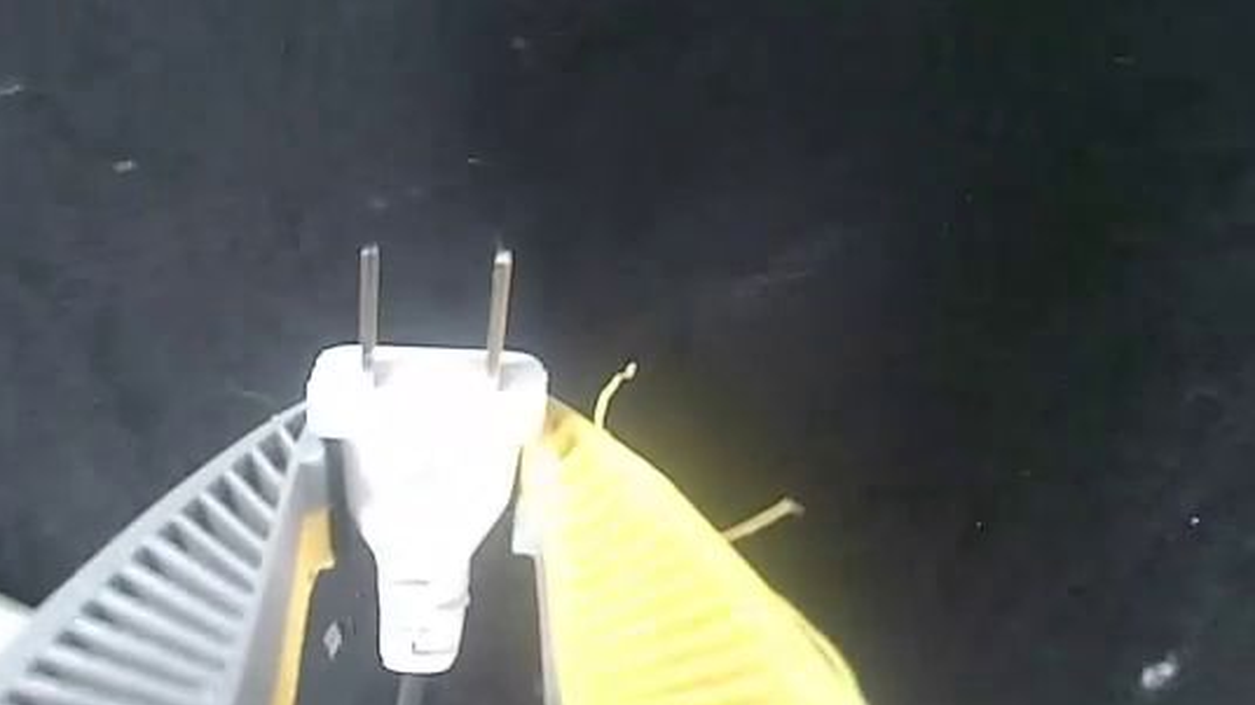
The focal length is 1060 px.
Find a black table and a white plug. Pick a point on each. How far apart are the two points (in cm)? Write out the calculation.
Black table: pixel (883, 87), depth ≈ 14.9 cm
White plug: pixel (427, 497), depth ≈ 12.2 cm
Difference in the image plane ≈ 8.1 cm
Depth difference = 14.9 − 12.2 = 2.7 cm
Distance = √(difference in the image plane² + depth difference²) = √(8.1² + 2.7²) = 8.5 cm
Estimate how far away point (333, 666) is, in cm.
19.1
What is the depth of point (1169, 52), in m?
0.147
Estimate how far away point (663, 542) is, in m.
0.104
